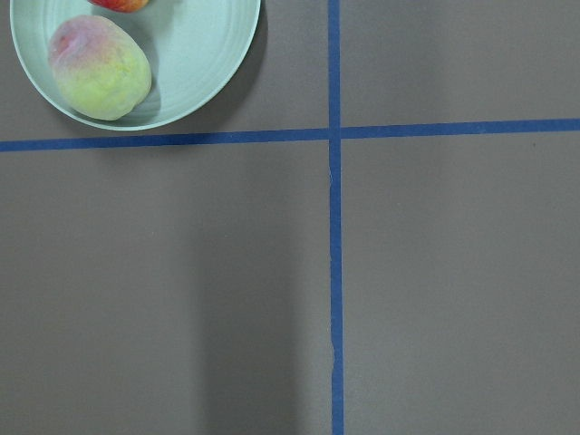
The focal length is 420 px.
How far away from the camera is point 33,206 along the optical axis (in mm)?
399

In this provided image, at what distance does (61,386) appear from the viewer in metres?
0.39

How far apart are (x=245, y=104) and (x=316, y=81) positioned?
0.220ft

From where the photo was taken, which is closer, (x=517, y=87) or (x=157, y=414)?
(x=517, y=87)

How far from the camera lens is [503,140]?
1.149 feet

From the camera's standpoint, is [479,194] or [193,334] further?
[193,334]

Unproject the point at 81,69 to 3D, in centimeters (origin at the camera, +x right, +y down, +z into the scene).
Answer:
(-15.7, -11.0, 31.3)

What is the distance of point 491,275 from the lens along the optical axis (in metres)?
0.35

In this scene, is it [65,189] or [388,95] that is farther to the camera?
[65,189]

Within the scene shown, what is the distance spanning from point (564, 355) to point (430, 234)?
0.15m

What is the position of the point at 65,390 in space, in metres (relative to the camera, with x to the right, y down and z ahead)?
(-0.212, 0.165, 0.394)

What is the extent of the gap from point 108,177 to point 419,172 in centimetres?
28.2

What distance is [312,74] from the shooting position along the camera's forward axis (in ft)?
1.21

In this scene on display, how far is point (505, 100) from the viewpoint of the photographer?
1.149 ft

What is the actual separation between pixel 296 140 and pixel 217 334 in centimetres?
18.8

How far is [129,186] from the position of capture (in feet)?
1.27

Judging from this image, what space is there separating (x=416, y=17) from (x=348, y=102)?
0.09m

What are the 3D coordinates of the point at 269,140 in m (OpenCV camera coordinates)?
(-0.018, -0.067, 0.373)

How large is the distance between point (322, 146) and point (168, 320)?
0.692 feet

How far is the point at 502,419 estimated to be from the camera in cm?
34.9

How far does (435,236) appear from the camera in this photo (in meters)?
0.36
